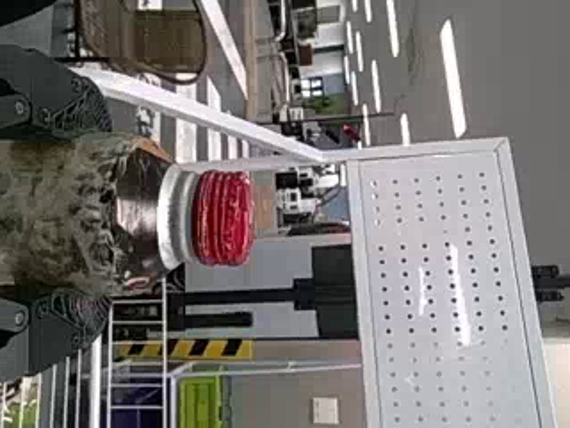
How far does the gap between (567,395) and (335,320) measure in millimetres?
1294

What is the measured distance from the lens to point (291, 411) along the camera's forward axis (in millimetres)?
1968

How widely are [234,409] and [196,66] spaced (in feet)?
5.644

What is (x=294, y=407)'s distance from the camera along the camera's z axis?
6.453 ft

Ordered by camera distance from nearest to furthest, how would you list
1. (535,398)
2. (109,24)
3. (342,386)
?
1. (535,398)
2. (109,24)
3. (342,386)

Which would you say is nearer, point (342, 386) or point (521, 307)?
point (521, 307)

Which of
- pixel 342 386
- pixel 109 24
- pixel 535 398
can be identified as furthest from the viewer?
pixel 342 386

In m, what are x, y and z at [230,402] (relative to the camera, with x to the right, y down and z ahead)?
(-0.265, 0.909, 1.845)

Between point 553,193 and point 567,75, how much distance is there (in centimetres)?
77.0

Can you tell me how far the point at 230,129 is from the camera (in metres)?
0.371

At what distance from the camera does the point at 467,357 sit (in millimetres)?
447

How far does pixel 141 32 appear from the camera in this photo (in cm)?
170.5

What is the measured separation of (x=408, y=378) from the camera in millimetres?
448

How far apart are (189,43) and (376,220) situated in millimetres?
1563

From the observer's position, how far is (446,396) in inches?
17.43

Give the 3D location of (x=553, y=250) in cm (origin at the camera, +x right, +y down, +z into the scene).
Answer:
(174.6, 23.9, 267.9)

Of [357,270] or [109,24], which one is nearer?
[357,270]

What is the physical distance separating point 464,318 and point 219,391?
5.053ft

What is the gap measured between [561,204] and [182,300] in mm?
2528

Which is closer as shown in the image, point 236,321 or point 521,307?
point 521,307

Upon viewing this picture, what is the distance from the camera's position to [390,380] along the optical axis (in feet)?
1.473

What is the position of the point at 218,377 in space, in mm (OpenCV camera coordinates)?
(-306, 741, 1730)

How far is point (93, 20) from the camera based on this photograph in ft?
4.667
